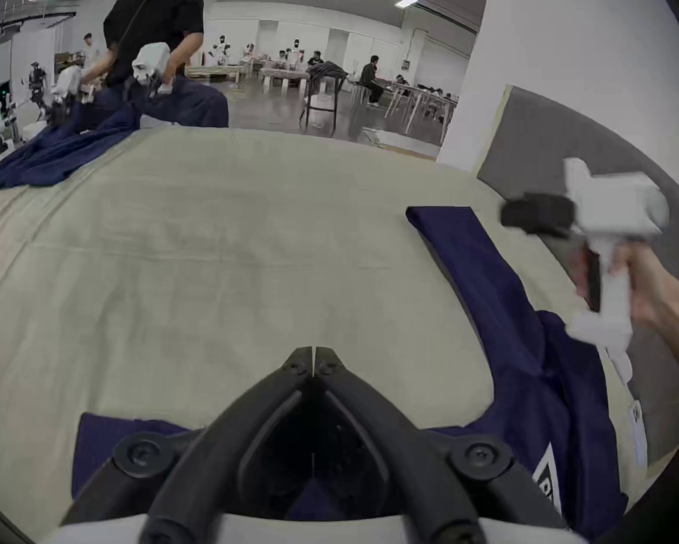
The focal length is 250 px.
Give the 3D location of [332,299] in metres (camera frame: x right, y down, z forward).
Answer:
(-0.007, 0.028, 0.252)

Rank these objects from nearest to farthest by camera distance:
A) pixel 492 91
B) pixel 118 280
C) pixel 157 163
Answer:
pixel 118 280, pixel 157 163, pixel 492 91

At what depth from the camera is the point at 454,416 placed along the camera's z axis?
0.625ft

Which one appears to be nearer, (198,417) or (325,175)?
(198,417)

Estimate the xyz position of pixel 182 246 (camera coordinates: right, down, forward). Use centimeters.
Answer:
(-18.0, -2.6, 24.6)

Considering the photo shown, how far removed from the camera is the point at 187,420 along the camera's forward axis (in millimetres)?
137

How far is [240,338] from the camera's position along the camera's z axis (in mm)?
196

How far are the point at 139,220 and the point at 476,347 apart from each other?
44.9 cm

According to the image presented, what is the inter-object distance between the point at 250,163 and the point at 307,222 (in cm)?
21.7

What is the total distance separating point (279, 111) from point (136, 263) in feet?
11.463

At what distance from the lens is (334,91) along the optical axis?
2.258m

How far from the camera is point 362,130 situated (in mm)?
2837

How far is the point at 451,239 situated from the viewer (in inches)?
14.08

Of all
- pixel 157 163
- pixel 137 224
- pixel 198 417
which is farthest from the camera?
pixel 157 163

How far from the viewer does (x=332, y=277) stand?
273mm

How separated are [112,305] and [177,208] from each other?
0.172 metres

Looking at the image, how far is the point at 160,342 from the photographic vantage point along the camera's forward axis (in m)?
0.168

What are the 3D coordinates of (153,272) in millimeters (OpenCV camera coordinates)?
(-193, 5, 211)

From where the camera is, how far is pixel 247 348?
0.193 metres

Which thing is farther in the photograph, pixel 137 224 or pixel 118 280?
pixel 137 224

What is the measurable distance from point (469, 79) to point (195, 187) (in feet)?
4.417

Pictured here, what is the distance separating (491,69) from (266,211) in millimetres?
1222

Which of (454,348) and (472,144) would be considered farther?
(472,144)
